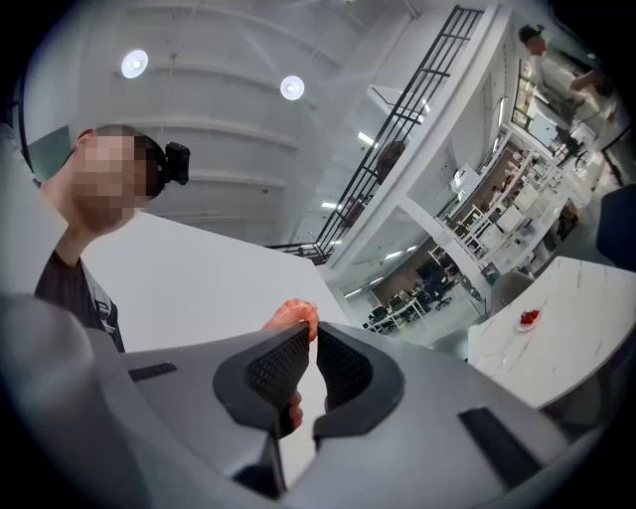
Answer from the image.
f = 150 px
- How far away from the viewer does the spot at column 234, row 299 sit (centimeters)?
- 97.8cm
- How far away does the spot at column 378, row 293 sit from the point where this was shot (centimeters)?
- 724.8cm
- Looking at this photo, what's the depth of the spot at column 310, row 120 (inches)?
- 141.9in
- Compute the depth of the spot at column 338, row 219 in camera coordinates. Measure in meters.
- 4.036m
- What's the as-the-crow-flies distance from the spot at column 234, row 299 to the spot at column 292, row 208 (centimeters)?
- 505.3cm
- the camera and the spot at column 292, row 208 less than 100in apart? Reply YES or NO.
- NO
